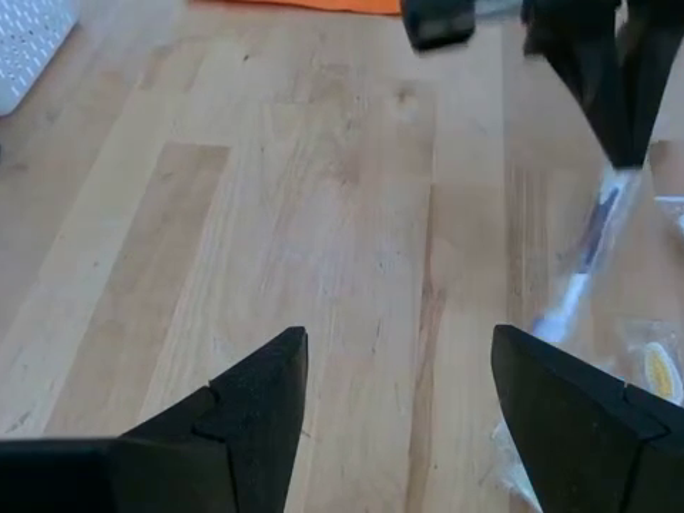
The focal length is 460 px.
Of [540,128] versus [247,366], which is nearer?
[247,366]

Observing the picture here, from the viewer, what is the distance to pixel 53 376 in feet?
0.825

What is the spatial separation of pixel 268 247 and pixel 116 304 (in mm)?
94

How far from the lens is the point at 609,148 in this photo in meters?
0.197

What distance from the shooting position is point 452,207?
11.28 inches

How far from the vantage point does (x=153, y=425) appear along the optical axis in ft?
0.207

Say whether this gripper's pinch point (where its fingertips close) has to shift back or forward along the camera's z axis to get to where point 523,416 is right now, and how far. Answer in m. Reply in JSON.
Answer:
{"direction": "back", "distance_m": 0.021}

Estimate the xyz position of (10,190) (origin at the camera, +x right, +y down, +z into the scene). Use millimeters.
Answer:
(-226, -45, 318)

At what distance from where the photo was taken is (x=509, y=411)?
0.095m

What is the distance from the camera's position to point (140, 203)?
1.002ft

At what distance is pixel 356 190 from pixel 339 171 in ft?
0.064

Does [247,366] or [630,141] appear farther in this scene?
[630,141]

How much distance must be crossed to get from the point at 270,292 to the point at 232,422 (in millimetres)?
206

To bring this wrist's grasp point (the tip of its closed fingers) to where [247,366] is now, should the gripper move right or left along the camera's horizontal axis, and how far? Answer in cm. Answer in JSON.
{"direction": "left", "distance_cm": 3.0}

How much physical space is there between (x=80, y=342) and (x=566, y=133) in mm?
331

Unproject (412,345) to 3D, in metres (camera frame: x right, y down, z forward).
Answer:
(0.038, 0.048, 0.246)

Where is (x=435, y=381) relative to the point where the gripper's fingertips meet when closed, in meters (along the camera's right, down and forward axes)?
(0.035, 0.044, 0.126)

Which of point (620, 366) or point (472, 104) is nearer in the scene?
point (620, 366)

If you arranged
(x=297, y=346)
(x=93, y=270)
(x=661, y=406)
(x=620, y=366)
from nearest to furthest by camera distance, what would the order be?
(x=661, y=406)
(x=297, y=346)
(x=620, y=366)
(x=93, y=270)

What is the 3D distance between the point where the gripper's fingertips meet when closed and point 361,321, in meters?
0.146

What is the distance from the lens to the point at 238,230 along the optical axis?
0.289 meters

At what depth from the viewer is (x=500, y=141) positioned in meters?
0.310

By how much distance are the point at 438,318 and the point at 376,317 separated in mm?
34

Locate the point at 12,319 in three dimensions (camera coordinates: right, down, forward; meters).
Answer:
(-0.191, 0.037, 0.270)

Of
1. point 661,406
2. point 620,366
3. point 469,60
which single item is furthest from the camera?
point 469,60

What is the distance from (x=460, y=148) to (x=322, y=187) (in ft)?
0.317

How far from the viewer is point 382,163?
30.8 centimetres
